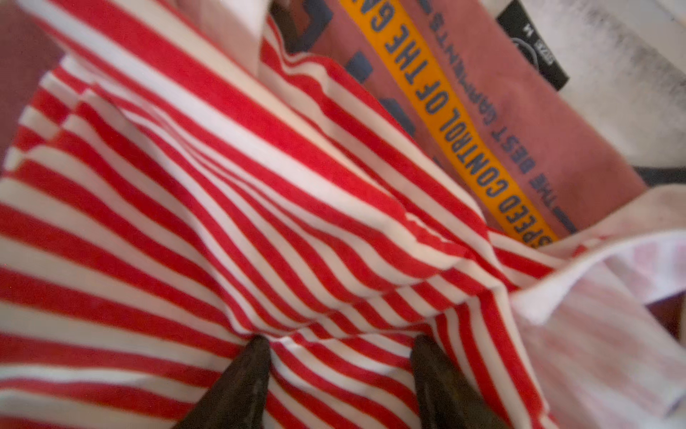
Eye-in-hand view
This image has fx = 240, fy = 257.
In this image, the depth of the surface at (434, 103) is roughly 9.6 cm.
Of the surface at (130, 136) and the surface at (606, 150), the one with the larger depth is the surface at (606, 150).
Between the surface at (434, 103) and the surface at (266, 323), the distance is 10.4 cm.
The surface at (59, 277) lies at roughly 6.8 cm from the camera.
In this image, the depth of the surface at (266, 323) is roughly 9.1 cm.
